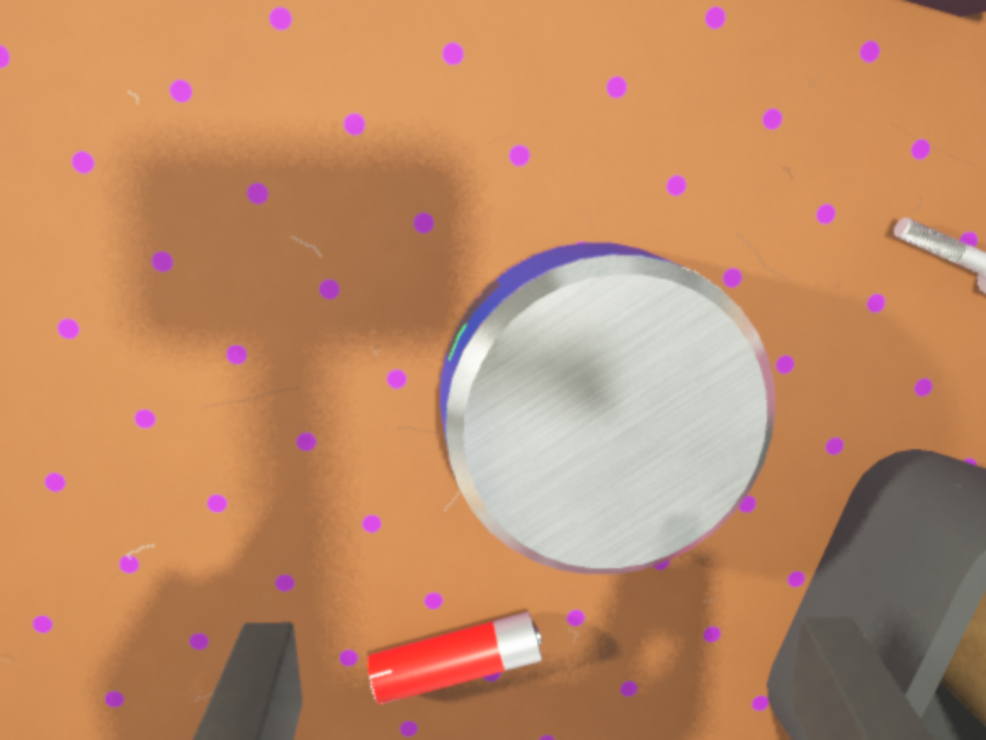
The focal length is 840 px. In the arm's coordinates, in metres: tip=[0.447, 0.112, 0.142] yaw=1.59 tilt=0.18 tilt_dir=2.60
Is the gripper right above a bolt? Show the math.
Bolt: pixel (966, 256)
Spot straight below the gripper: (495, 486)
Error right in the image ≈ 0.135 m
Error up in the image ≈ 0.050 m
Image right, in the arm's axes = (cos(yaw), sin(yaw)) = (cos(1.59), sin(1.59)) = (-0.019, 1.000)
Image up, in the arm's axes = (-sin(yaw), cos(yaw)) = (-1.000, -0.019)
Move = error right × image right + error up × image up = 0.135 × (-0.019, 1.000) + 0.050 × (-1.000, -0.019) = (-0.053, 0.134) m
New position = tip + move = (0.447, 0.112) + (-0.053, 0.134) = (0.394, 0.246) m
Length of the move = √((-0.053)² + 0.134²) = 0.144 m
Lined up (within 0.02 m)? 0.144 ≥ 0.02, so no
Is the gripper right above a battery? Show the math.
Battery: pixel (454, 659)
Spot straight below the gripper: (495, 486)
Error right in the image ≈ -0.010 m
Error up in the image ≈ -0.063 m
Image right, in the arm's axes = (cos(yaw), sin(yaw)) = (cos(1.59), sin(1.59)) = (-0.019, 1.000)
Image up, in the arm's axes = (-sin(yaw), cos(yaw)) = (-1.000, -0.019)
Move = error right × image right + error up × image up = -0.010 × (-0.019, 1.000) + (-0.063) × (-1.000, -0.019) = (0.063, -0.009) m
New position = tip + move = (0.447, 0.112) + (0.063, -0.009) = (0.510, 0.103) m
Length of the move = √(0.063² + (-0.009)²) = 0.064 m
Lined up (within 0.02 m)? 0.064 ≥ 0.02, so no
